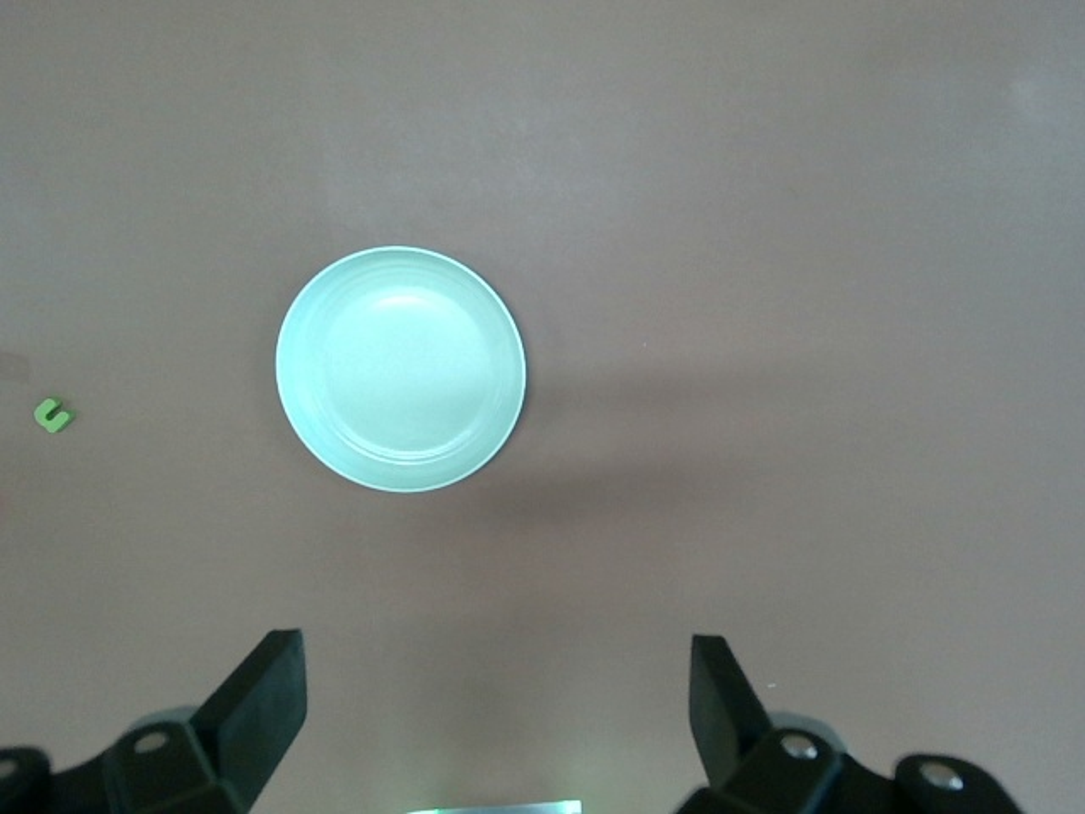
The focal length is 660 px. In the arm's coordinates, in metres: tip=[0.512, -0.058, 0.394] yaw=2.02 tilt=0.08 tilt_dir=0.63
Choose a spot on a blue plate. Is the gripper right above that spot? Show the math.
Blue plate: at (400, 368)
Spot straight below the gripper: (522, 394)
Error right in the picture ≈ -0.100 m
Error up in the picture ≈ 0.020 m
Picture right, in the arm's axes = (cos(yaw), sin(yaw)) = (cos(2.02), sin(2.02)) = (-0.434, 0.901)
Picture up, in the arm's axes = (-sin(yaw), cos(yaw)) = (-0.901, -0.434)
Move = error right × picture right + error up × picture up = -0.100 × (-0.434, 0.901) + 0.020 × (-0.901, -0.434) = (0.025, -0.099) m
Goal = tip + move = (0.512, -0.058) + (0.025, -0.099) = (0.537, -0.157) m
Length of the move = √(0.025² + (-0.099)²) = 0.102 m
Lined up (within 0.02 m)? 0.102 ≥ 0.02, so no
